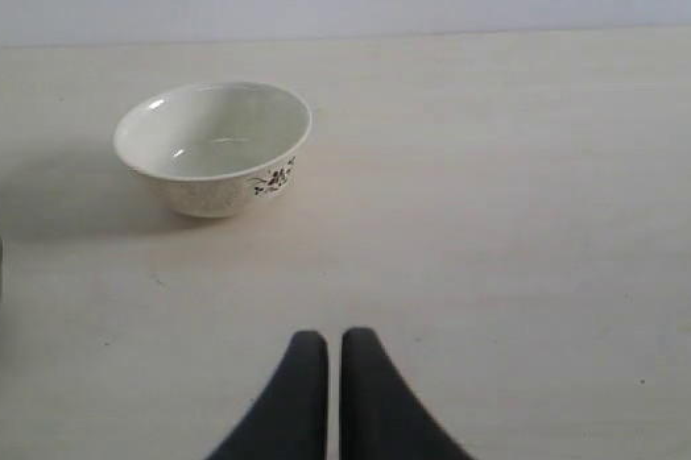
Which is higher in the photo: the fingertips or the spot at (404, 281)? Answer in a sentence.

In the photo, the spot at (404, 281) appears higher than the fingertips.

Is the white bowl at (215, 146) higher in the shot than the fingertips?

Yes.

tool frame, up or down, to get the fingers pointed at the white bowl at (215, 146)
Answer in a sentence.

Go down.

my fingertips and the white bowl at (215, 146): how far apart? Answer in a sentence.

The white bowl at (215, 146) is 37.1 cm away.

